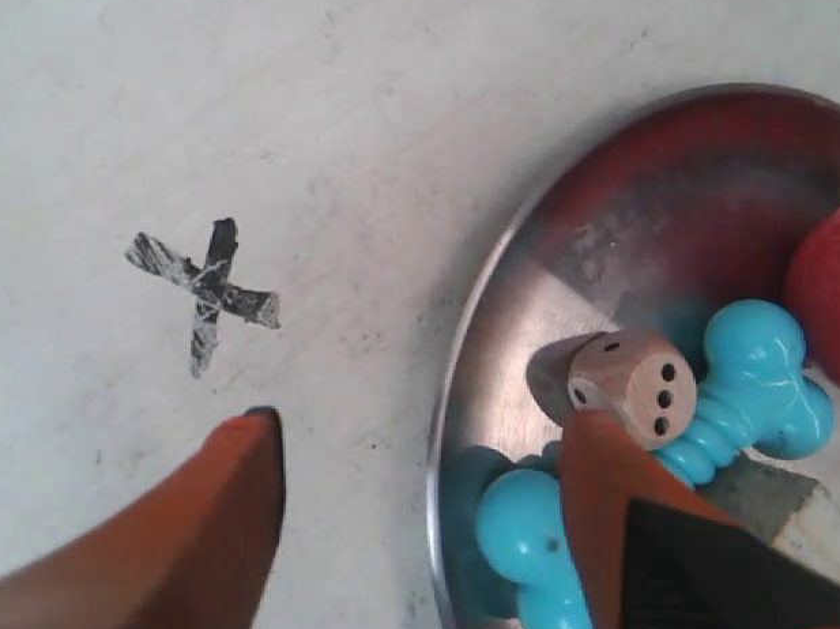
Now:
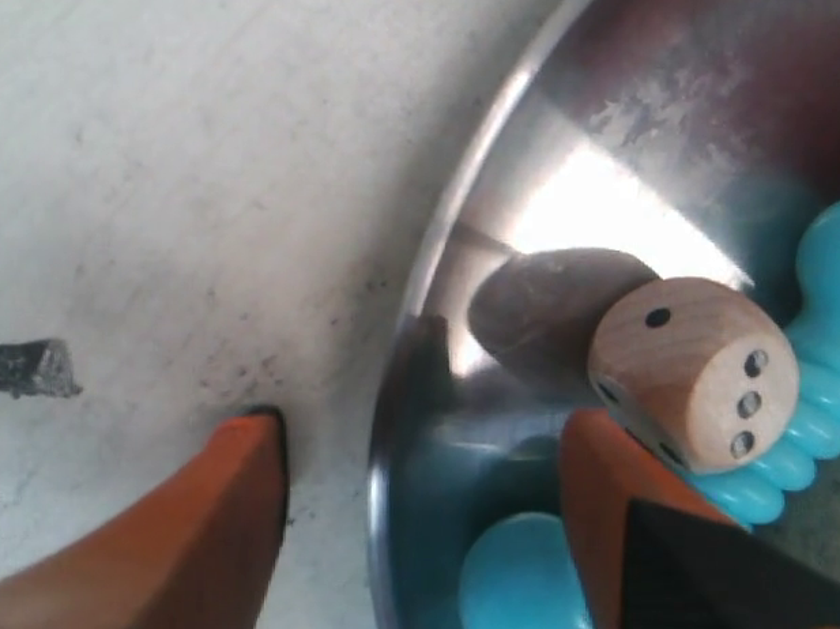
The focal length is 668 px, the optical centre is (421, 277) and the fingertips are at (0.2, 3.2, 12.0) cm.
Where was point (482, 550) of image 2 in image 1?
[494, 491]
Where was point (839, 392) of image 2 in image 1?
[731, 420]
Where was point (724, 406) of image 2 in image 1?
[650, 396]
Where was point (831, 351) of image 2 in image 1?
[725, 393]
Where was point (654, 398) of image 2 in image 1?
[607, 385]
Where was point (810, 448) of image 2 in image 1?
[712, 454]
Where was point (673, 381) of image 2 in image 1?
[618, 374]
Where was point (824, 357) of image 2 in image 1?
[720, 396]
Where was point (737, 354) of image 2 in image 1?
[656, 362]
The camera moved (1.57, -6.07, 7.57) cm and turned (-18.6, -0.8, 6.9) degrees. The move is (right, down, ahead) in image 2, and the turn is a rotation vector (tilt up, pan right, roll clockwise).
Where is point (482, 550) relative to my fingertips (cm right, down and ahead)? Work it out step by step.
In image 1: (494, 491)
Lens distortion: small
With the camera's turn undone = (494, 491) rotated by (18.6, 0.8, -6.9) degrees = (511, 258)
Shift in y = 258 - 550 = -292 px
Pixels from centre = 258 - 277 = -19 px
Depth = (focal length · move down - pixels from centre · move ahead) / shift = (668 · (-6.07) - (-19) · 7.57) / (-292) = (-4054.76 - (-143.83)) / (-292) = -3910.93 / (-292) = 13.4 cm
Right of the camera = (x - centre x) · depth / focal length = (482 - 421) · 13.4 / 668 = 1.2 cm
Down from the camera = (y - centre y) · depth / focal length = (550 - 277) · 13.4 / 668 = 5.5 cm
Offset = (right, down, depth) - fingertips = (1.2, 5.5, 13.4) - (0.2, 3.2, 12.0) = (1.0, 2.3, 1.4) cm
Would closing now pinch that exact spot? no
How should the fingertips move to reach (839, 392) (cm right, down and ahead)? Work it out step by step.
In image 1: (731, 420)
Lens distortion: small
With the camera's turn undone = (731, 420) rotated by (18.6, 0.8, -6.9) degrees = (742, 163)
Shift in y = 163 - 392 = -229 px
Pixels from centre = 163 - 277 = -114 px
Depth = (focal length · move down - pixels from centre · move ahead) / shift = (668 · (-6.07) - (-114) · 7.57) / (-229) = (-4054.76 - (-862.98)) / (-229) = -3191.78 / (-229) = 13.9 cm
Right of the camera = (x - centre x) · depth / focal length = (839 - 421) · 13.9 / 668 = 8.7 cm
Down from the camera = (y - centre y) · depth / focal length = (392 - 277) · 13.9 / 668 = 2.4 cm
Offset = (right, down, depth) - fingertips = (8.7, 2.4, 13.9) - (0.2, 3.2, 12.0) = (8.5, -0.8, 1.9) cm
Would closing now pinch that exact spot? no
